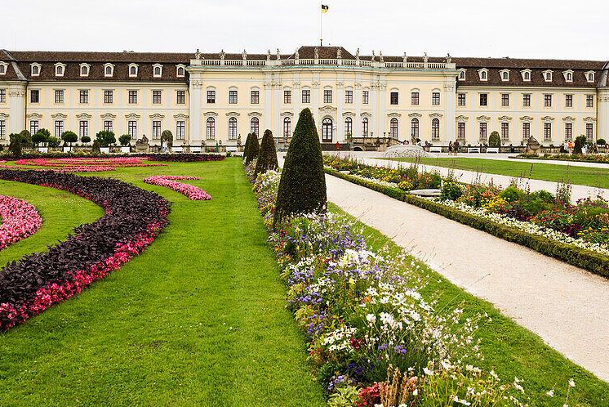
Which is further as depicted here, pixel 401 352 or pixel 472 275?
pixel 472 275

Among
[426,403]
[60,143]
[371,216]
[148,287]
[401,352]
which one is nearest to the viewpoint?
[426,403]

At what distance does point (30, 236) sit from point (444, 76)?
169 ft

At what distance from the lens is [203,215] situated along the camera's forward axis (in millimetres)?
11854

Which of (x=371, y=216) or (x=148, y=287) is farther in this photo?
(x=371, y=216)

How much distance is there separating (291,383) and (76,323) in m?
2.41

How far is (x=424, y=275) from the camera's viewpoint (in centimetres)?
680

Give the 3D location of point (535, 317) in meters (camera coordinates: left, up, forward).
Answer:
(-2.31, -1.14, 5.50)

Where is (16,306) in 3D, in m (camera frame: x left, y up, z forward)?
(2.69, -0.96, 5.23)

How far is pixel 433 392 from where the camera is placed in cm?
310

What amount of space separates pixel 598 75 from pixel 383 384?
2489 inches

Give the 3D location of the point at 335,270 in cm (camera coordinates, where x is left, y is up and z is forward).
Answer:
(-30, -65, 544)

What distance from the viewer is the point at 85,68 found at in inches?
2115

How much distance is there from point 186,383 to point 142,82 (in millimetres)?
53388

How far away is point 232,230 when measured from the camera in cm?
1022

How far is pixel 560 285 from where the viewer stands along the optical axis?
262 inches

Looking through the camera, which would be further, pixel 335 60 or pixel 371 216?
pixel 335 60

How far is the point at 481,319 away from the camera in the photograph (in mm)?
5387

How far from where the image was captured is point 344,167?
24.1m

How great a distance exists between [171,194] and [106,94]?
4284 cm

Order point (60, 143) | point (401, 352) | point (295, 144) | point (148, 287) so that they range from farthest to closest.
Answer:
point (60, 143), point (295, 144), point (148, 287), point (401, 352)

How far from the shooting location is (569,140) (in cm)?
5504

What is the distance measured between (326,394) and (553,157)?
35911mm
